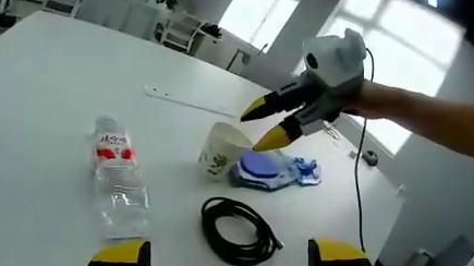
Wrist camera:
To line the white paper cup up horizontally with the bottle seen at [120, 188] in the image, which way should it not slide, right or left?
right

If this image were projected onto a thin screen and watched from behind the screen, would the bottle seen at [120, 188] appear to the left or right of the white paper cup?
right

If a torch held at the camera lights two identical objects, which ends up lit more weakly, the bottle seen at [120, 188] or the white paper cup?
the white paper cup

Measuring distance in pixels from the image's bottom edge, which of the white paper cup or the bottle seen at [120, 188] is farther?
the white paper cup

